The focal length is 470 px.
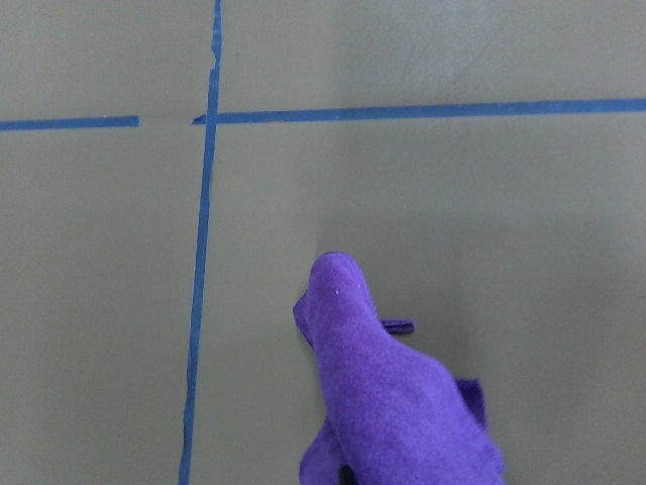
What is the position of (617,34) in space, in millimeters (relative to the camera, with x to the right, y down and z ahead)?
(219, -154, 346)

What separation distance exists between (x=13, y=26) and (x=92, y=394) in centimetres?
37.1

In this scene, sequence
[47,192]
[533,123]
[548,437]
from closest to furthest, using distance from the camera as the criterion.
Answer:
[548,437] < [533,123] < [47,192]

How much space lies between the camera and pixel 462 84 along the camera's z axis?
0.37 meters

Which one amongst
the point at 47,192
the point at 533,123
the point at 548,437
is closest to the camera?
the point at 548,437

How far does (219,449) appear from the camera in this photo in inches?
14.97

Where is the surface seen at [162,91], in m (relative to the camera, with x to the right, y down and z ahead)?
(-0.147, -0.135, 0.422)

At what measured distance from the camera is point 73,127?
0.44 metres

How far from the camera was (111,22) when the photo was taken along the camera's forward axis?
1.446 feet

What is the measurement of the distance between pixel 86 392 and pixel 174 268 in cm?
13.6

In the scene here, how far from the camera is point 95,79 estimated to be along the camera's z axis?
0.44 meters

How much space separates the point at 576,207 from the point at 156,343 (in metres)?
0.35

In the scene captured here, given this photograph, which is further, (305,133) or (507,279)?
(305,133)

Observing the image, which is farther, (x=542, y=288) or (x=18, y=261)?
(x=18, y=261)

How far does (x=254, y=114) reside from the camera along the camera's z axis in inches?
15.80

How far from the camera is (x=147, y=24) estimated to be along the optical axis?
0.43m

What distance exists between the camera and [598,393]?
0.33m

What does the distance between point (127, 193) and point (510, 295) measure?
13.13 inches

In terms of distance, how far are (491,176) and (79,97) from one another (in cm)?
37.8

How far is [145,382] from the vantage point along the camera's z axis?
1.311 ft

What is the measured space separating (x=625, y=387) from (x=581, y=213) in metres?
0.12

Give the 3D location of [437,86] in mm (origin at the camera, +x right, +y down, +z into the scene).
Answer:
(90, -123, 371)
